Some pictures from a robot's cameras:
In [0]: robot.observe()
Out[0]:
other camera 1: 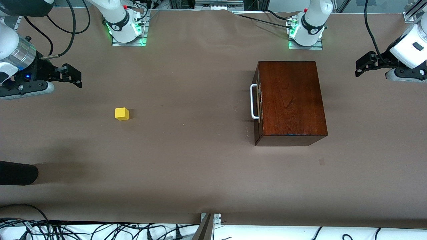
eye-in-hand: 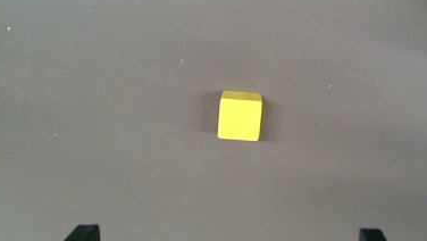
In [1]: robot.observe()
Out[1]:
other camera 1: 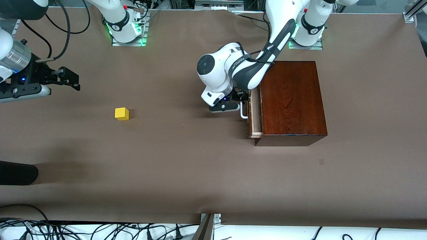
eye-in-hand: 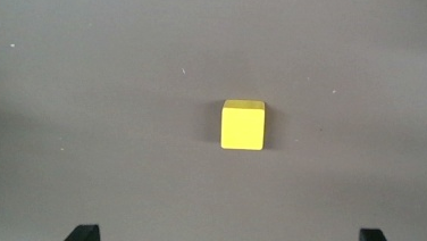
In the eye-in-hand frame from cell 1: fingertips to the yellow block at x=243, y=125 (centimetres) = 35
